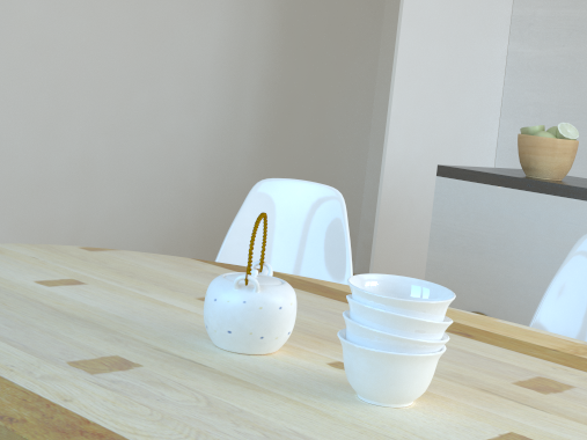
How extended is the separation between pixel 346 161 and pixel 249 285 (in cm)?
515

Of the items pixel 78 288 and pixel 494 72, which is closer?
pixel 78 288

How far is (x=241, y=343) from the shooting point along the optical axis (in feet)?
5.26

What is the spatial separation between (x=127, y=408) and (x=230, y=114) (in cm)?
466

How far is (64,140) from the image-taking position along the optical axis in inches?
201

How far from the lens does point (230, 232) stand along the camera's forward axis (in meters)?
2.85

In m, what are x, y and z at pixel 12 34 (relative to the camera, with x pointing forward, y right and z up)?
(4.78, -1.32, 0.87)

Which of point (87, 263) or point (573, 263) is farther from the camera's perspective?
point (573, 263)

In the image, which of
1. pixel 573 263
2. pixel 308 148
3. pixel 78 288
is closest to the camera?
pixel 78 288

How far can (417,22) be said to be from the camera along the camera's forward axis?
4.80 metres

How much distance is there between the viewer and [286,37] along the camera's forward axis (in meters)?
6.11

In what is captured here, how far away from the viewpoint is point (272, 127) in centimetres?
615

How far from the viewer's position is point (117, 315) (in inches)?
70.1

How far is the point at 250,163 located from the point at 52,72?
1.48m

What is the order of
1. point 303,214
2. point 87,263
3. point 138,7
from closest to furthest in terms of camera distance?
1. point 87,263
2. point 303,214
3. point 138,7

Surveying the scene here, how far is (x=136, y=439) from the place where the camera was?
3.94ft

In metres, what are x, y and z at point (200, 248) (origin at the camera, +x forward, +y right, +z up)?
(5.90, -0.52, -0.15)

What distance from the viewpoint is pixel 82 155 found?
5195 millimetres

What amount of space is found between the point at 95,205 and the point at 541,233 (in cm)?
269

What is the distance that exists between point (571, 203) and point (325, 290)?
4.30 feet

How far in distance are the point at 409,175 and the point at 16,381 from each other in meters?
3.72

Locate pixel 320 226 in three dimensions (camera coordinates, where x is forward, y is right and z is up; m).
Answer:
(2.84, 0.07, -0.02)
